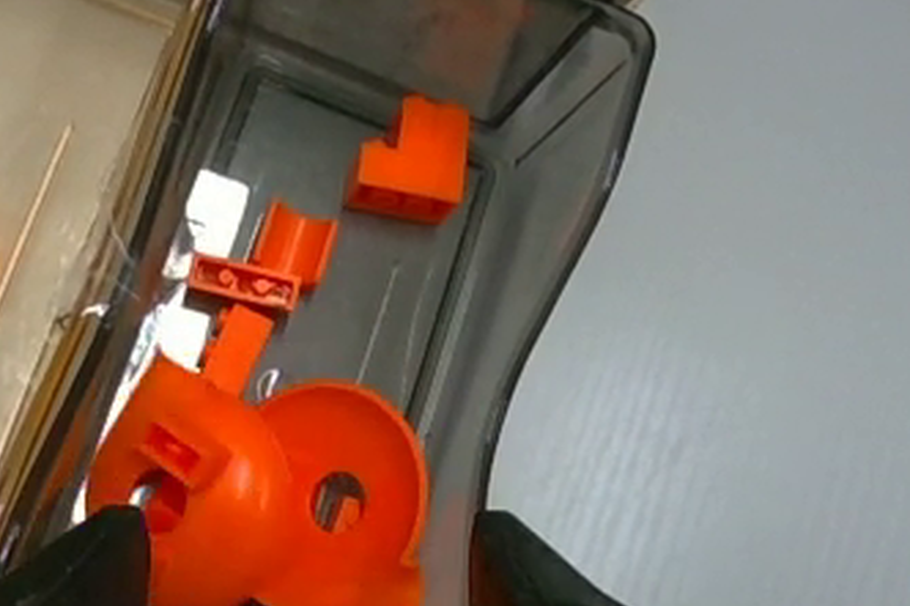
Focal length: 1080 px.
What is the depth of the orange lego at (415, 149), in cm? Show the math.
True size ≈ 2.7 cm
Edges: (399, 217), (428, 100)
Size in the image = √((428 − 399)² + (217 − 100)²) = 121 px
Distance = focal length × true size ÷ size in the image = 1080 × 2.7 ÷ 121 = 24.1 cm
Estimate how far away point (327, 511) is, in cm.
22.0
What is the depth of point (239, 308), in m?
0.233
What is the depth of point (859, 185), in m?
0.284
